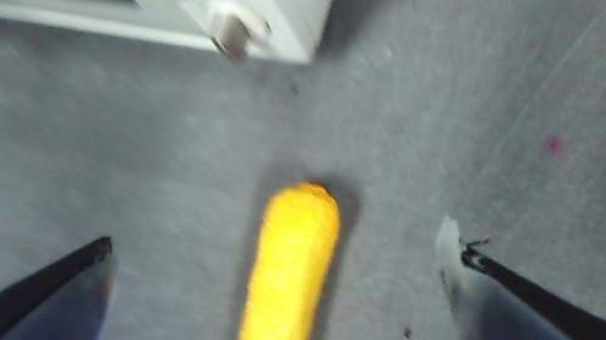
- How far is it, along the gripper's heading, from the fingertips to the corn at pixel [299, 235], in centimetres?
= 14.6
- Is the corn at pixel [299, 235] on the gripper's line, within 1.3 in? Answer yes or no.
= no
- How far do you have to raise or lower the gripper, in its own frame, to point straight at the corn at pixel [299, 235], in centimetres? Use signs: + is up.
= -8.2
